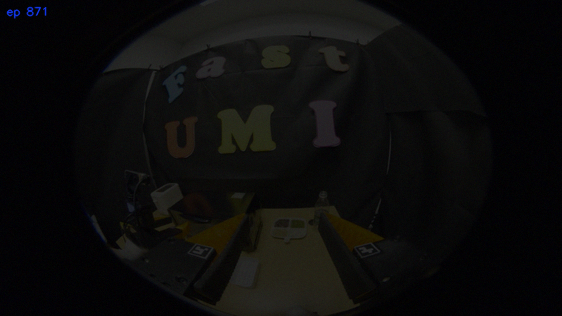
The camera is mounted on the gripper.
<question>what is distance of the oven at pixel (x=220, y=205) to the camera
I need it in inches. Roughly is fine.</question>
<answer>19</answer>
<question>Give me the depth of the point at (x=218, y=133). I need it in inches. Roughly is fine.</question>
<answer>31</answer>
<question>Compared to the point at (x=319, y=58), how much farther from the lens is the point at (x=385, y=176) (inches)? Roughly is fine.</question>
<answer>5</answer>
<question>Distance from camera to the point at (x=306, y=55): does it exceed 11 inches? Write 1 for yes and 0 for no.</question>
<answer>1</answer>
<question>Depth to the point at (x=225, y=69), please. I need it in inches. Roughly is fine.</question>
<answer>28</answer>
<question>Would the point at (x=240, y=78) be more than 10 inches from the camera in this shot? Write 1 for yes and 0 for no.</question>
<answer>1</answer>
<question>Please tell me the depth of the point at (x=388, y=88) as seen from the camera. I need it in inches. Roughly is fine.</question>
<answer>23</answer>
